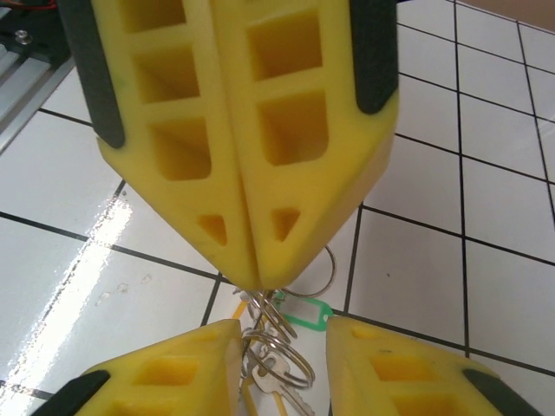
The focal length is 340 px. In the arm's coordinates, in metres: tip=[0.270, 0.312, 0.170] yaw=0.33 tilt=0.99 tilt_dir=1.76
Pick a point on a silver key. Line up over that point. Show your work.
Silver key: pixel (271, 382)
Going straight down, the gripper lands at: (233, 377)
Error right in the image: about 0.027 m
Error up in the image: about -0.003 m
Image right, in the arm's axes = (cos(yaw), sin(yaw)) = (cos(0.33), sin(0.33)) = (0.946, 0.324)
Image up, in the arm's axes = (-sin(yaw), cos(yaw)) = (-0.324, 0.946)
Move = error right * image right + error up * image up = 0.027 * (0.946, 0.324) + (-0.003) * (-0.324, 0.946) = (0.027, 0.006) m
New position = tip + move = (0.270, 0.312) + (0.027, 0.006) = (0.297, 0.318) m
Length of the move = sqrt(0.027^2 + 0.006^2) = 0.028 m
Lined up to begin with (within 0.02 m)? 0.028 >= 0.02, so no
